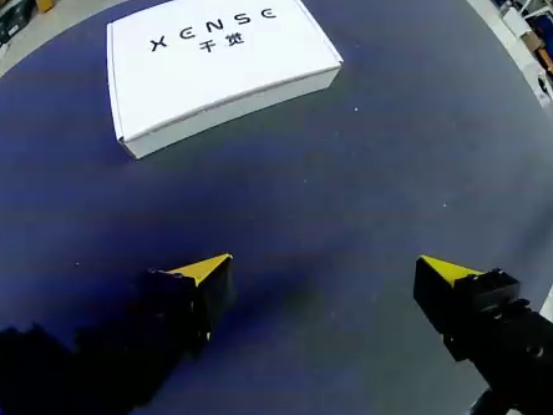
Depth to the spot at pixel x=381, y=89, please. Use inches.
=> 9.8 in
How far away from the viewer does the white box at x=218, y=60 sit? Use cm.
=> 18.2 cm
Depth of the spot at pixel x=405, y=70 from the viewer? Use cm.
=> 26.1 cm
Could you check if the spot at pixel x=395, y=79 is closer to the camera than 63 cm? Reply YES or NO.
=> YES
